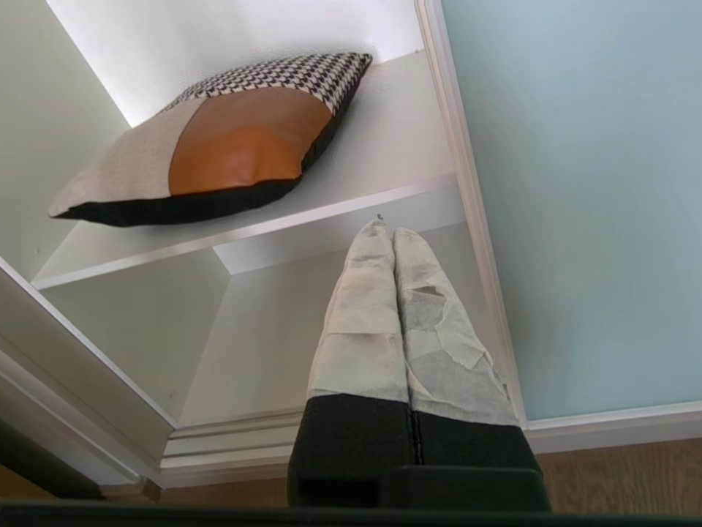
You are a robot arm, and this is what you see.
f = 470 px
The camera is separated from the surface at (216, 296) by 122.9 cm.
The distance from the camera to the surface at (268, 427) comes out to 95.0 cm.
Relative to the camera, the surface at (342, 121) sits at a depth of 75.5 cm.
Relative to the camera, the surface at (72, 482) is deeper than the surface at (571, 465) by 12.6 cm.
